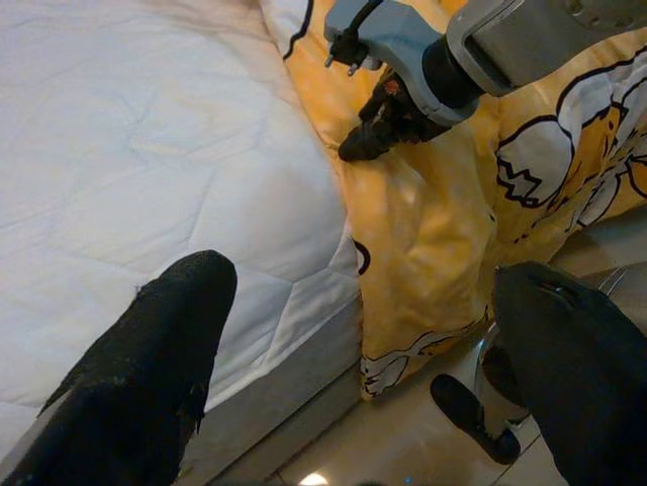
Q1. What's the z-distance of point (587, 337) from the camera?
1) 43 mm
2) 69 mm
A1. 2)

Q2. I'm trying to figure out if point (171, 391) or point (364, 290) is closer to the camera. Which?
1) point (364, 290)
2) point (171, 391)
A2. 2)

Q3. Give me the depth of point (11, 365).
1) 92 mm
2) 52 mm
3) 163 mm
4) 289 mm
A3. 4)

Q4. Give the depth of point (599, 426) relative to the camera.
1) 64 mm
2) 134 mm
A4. 1)

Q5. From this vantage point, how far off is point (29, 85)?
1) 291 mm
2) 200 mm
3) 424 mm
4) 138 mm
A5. 3)

